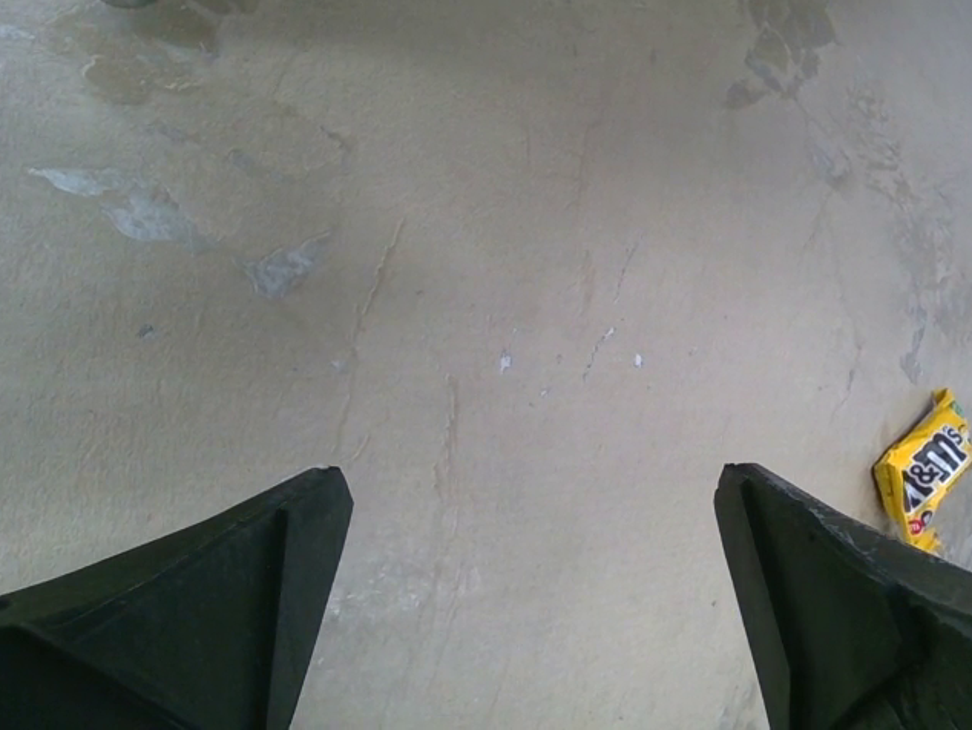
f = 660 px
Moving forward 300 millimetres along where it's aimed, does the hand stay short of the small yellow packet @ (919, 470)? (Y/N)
N

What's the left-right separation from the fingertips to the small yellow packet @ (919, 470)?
right 241 millimetres

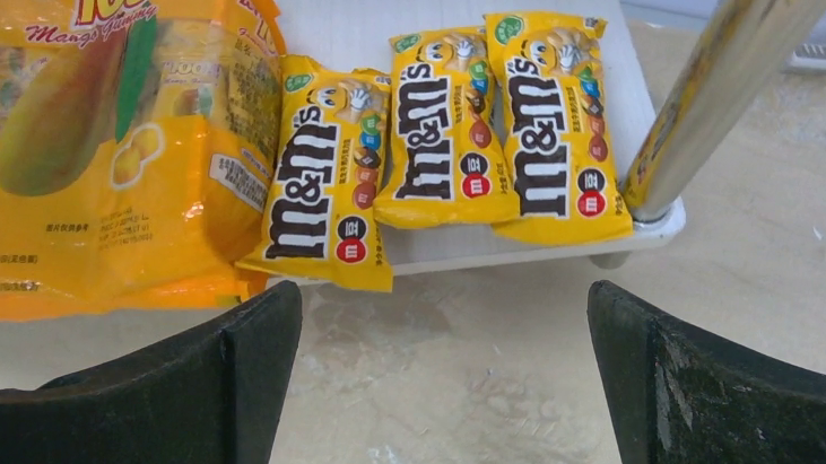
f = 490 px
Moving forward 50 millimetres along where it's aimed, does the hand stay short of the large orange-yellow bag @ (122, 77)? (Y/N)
Y

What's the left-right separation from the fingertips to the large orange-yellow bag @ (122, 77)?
left 140 millimetres

